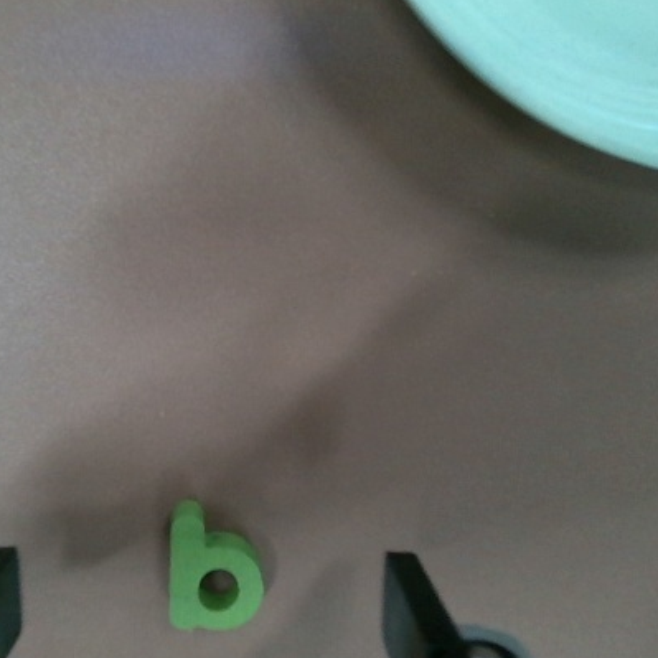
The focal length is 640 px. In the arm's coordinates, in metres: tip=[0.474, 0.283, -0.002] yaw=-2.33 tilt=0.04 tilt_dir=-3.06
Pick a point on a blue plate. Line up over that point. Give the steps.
Blue plate: at (632, 43)
Spot straight below the gripper: (207, 568)
Offset right in the picture ≈ 0.101 m
Offset up in the picture ≈ 0.129 m
Picture right, in the arm's axes = (cos(yaw), sin(yaw)) = (cos(-2.33), sin(-2.33)) = (-0.688, -0.725)
Picture up, in the arm's axes = (-sin(yaw), cos(yaw)) = (0.725, -0.688)
Move = offset right * picture right + offset up * picture up = 0.101 * (-0.688, -0.725) + 0.129 * (0.725, -0.688) = (0.024, -0.162) m
Target = tip + move = (0.474, 0.283) + (0.024, -0.162) = (0.498, 0.121) m
Length of the move = sqrt(0.024^2 + (-0.162)^2) = 0.164 m
Lined up before the move (within 0.02 m)? 0.164 >= 0.02, so no
